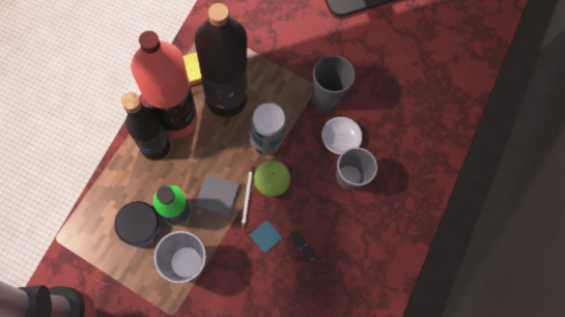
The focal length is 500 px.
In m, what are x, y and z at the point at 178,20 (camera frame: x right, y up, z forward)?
(-0.427, 0.569, 2.052)

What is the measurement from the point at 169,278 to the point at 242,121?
1.183 ft

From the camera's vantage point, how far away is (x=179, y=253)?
3.109 ft

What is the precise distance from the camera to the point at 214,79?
0.881 metres

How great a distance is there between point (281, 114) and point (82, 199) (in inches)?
16.94

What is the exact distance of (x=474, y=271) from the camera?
996 mm

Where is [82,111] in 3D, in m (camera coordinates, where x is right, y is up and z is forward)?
(-0.779, 0.184, 1.905)

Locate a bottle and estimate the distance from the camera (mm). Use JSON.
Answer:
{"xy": [222, 61], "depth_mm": 819}

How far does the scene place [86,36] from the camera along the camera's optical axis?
200.2 cm

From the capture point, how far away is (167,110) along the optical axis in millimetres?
883

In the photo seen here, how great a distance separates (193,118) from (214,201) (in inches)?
6.70

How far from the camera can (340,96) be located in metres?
0.988

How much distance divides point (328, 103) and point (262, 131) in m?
0.172

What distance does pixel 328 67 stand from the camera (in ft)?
3.298

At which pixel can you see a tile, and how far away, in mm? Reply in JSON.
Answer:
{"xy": [265, 236], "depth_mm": 971}

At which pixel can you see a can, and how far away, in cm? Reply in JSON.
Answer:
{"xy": [137, 224], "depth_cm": 92.8}

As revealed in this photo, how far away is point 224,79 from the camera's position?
0.877 m
